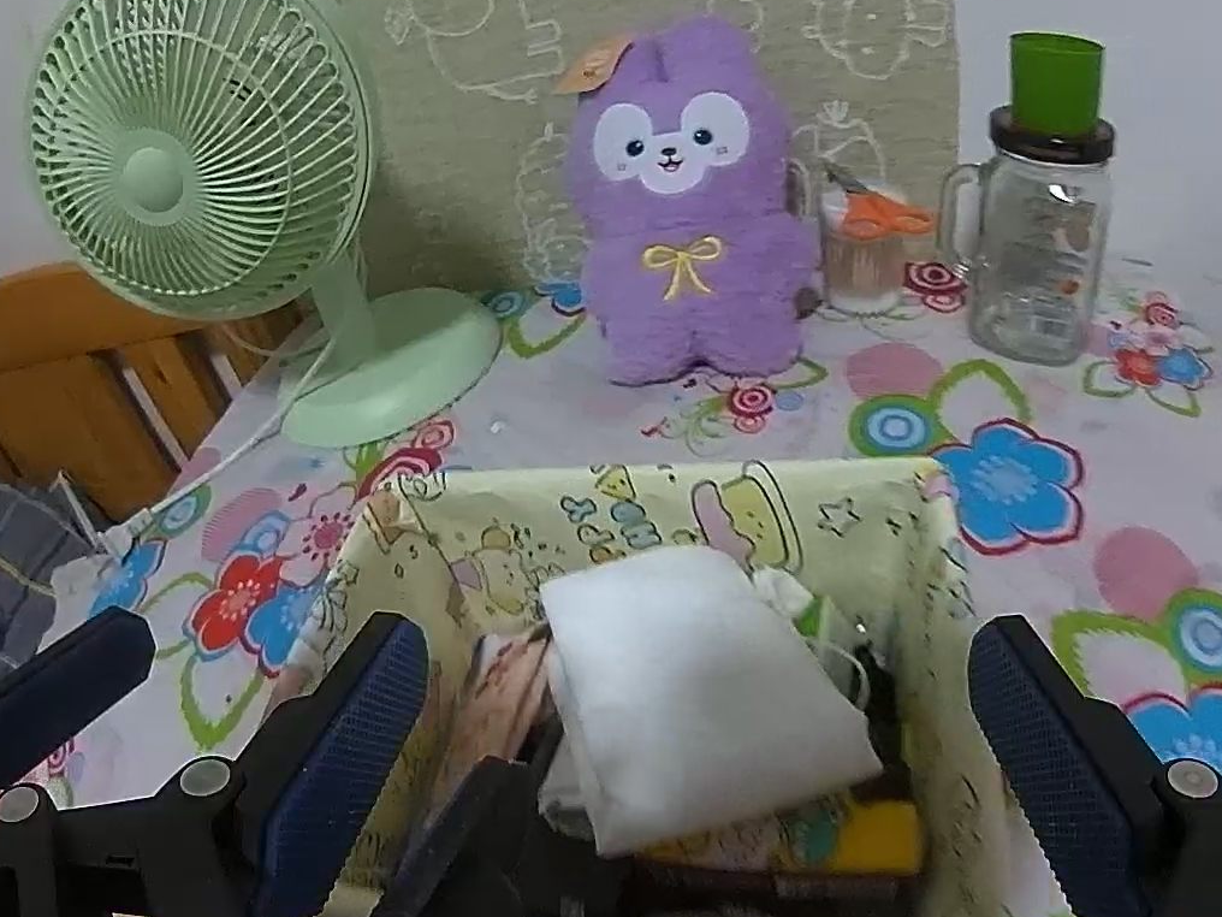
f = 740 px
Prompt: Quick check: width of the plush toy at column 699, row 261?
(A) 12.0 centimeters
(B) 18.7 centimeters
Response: A

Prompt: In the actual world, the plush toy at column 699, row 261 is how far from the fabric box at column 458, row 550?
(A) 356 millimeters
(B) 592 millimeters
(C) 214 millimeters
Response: C

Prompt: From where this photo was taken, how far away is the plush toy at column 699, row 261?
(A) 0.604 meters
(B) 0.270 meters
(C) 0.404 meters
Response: C

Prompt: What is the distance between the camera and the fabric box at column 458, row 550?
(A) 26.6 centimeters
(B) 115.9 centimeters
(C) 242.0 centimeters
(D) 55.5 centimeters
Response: A

